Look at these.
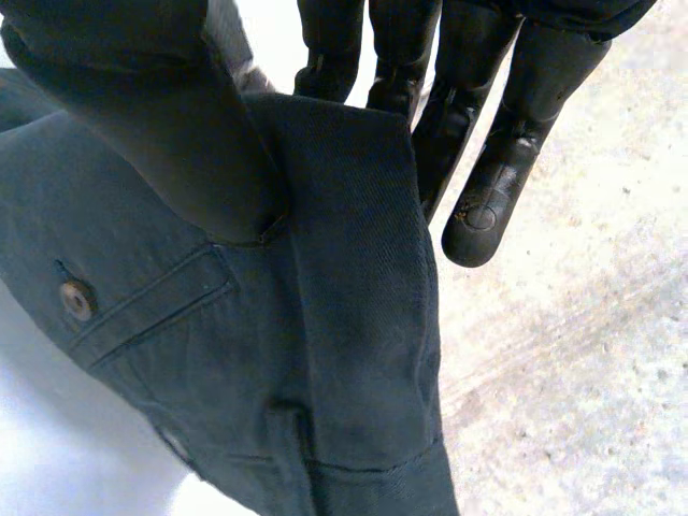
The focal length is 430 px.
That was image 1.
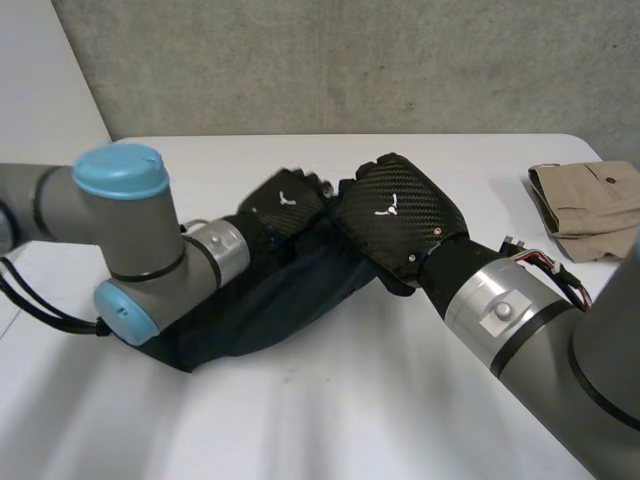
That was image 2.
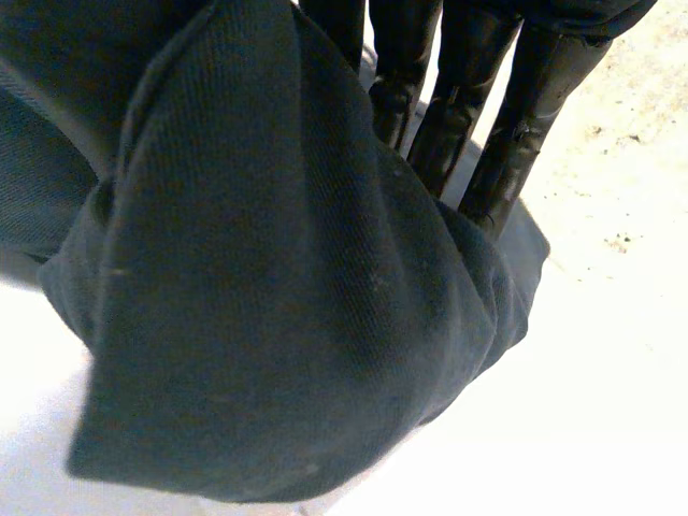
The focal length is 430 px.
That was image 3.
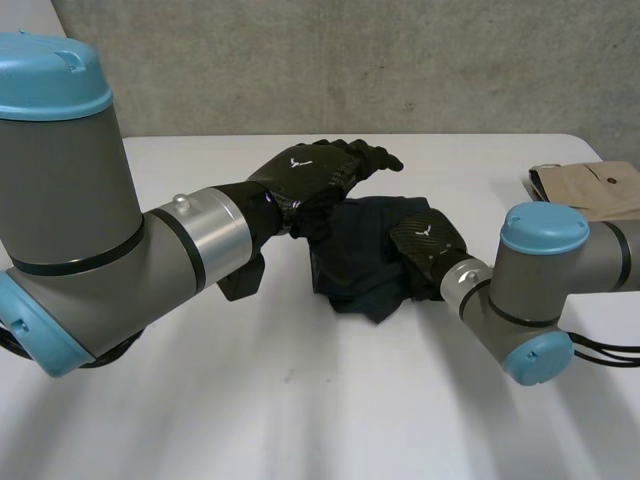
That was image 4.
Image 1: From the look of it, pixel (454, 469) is 659 millimeters from the camera.
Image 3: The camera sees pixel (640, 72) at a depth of 480 millimeters.
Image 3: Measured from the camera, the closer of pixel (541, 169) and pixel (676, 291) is pixel (676, 291).
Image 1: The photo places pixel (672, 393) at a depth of 549 millimeters.
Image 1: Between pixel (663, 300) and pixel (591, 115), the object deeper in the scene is pixel (591, 115).
